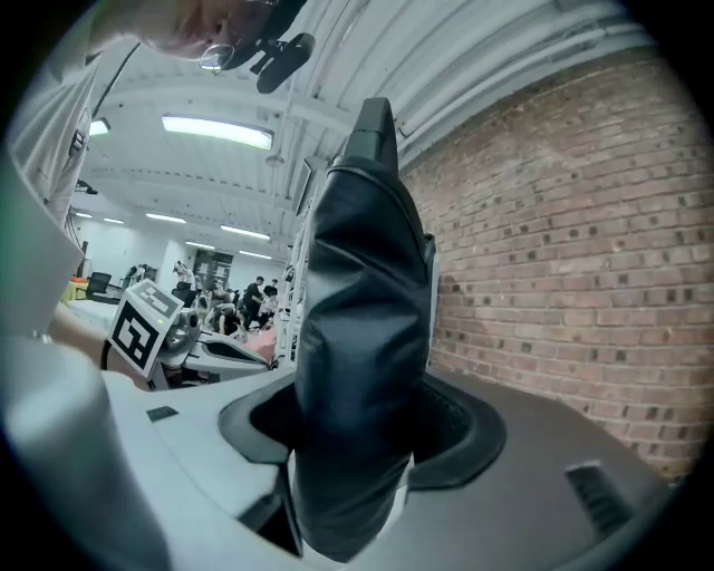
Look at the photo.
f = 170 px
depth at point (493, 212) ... 65 cm
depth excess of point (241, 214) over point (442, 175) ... 240 cm
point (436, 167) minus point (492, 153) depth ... 37 cm
